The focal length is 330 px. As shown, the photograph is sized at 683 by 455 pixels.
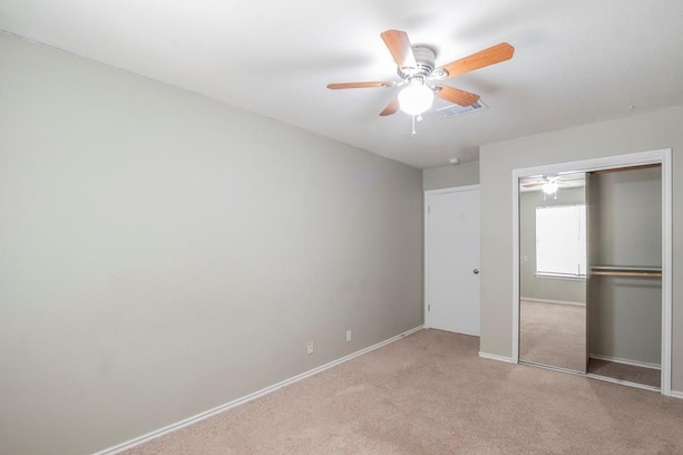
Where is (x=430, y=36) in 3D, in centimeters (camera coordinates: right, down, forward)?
(50, -108, 188)

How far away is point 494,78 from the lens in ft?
7.86

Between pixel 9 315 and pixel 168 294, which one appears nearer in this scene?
pixel 9 315

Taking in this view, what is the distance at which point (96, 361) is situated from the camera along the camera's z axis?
6.93 feet

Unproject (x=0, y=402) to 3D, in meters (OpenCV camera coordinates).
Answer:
(-1.83, 0.93, 1.79)

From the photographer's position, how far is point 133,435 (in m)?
2.25

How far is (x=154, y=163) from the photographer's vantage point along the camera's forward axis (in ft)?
7.85

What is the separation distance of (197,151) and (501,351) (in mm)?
3850

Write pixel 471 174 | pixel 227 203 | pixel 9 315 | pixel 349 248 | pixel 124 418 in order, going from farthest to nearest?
pixel 471 174 > pixel 349 248 > pixel 227 203 > pixel 124 418 > pixel 9 315

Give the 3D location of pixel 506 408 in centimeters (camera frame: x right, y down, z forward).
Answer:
(136, 149, 277)

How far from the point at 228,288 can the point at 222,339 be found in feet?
1.37

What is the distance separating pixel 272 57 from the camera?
2.11 metres

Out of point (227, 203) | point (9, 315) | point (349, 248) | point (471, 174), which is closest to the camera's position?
point (9, 315)

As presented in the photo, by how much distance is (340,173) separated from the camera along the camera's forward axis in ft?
12.8

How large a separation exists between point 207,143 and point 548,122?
321 cm

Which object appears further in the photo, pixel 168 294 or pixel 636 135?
pixel 636 135

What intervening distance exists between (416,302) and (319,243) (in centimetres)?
230

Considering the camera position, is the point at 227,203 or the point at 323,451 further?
the point at 227,203

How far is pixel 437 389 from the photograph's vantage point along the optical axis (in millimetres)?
3119

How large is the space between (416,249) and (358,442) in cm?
326

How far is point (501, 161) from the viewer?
3.93 m

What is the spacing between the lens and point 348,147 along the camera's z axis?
403cm

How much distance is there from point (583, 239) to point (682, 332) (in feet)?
3.90
